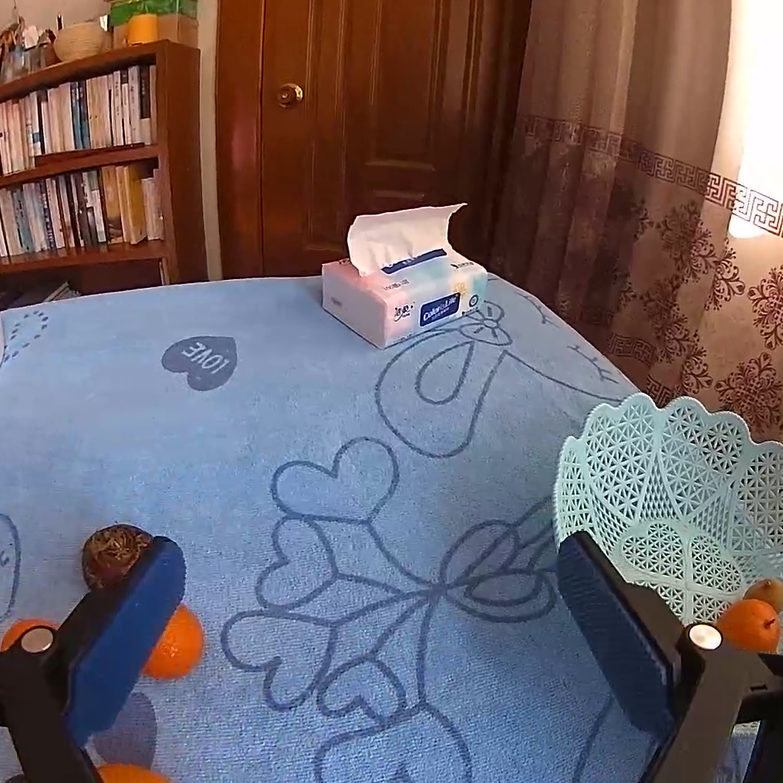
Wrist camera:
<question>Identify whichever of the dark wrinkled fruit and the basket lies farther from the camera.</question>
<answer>The basket</answer>
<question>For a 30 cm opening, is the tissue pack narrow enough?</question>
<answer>Yes</answer>
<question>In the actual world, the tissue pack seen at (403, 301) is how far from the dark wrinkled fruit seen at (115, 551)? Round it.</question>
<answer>28 cm</answer>
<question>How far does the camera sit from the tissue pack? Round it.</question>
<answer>37 cm</answer>
